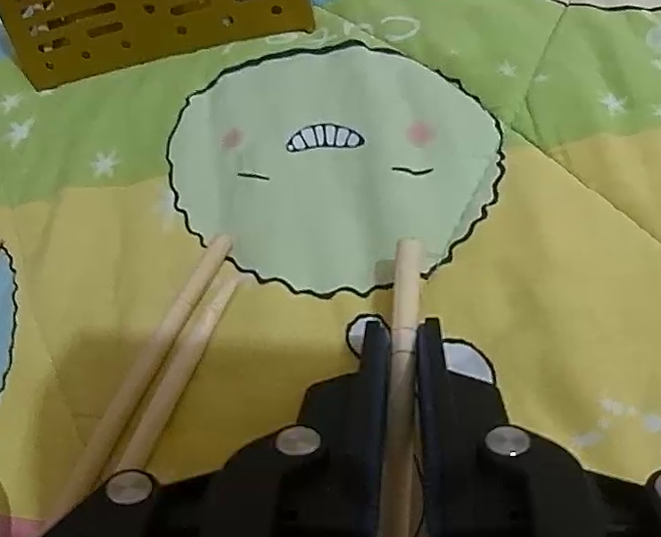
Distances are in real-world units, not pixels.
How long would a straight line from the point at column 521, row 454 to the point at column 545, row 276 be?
73 millimetres
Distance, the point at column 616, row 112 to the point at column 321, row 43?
122 millimetres
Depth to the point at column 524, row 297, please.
137 millimetres
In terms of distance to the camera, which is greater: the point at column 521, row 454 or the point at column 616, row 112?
The point at column 616, row 112
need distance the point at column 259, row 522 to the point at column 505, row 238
108 millimetres
